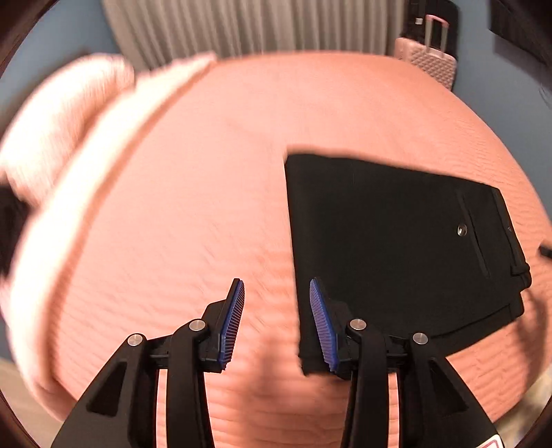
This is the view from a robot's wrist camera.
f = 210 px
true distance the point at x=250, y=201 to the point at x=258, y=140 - 15.3 centimeters
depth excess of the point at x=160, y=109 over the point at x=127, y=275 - 33.6 centimeters
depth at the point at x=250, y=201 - 27.3 centimeters
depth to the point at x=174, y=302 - 19.7 centimeters
